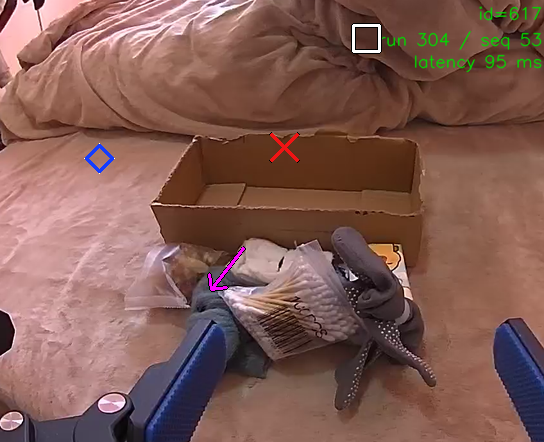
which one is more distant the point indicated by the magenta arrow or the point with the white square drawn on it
The point with the white square drawn on it
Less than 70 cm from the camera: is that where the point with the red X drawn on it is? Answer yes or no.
Yes
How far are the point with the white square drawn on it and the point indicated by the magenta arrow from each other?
About 39.3 cm
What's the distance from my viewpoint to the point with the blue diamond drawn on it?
About 63.6 cm
